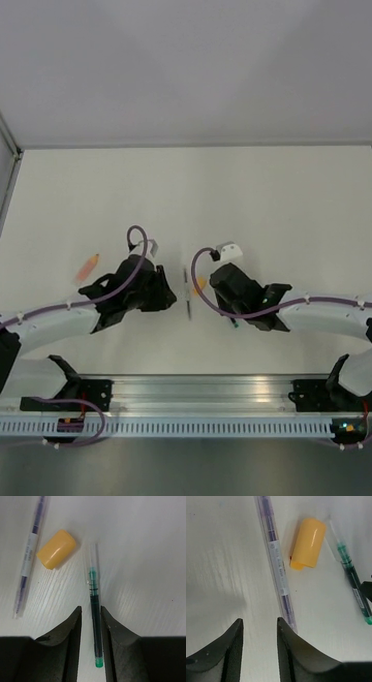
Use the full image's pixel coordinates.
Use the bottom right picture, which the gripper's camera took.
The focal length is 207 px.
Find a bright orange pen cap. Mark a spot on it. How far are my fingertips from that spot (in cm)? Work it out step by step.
Where the fingertips would meet: pixel (258, 622), depth ≈ 14.9 cm
Bright orange pen cap: pixel (307, 543), depth ≈ 17.3 cm
Forward = object depth - fingertip depth = 17.3 - 14.9 = 2.4 cm
Right of the fingertips ≈ 4.1 cm
Down from the fingertips ≈ -6.4 cm
Total distance = √(forward² + right² + down²) = √(2.4² + 4.1² + (-6.4)²) = 8.0 cm
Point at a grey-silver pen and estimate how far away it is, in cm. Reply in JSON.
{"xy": [274, 556], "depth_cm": 17.9}
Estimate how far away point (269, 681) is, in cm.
20.2
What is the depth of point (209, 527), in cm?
15.1
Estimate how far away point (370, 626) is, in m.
0.26
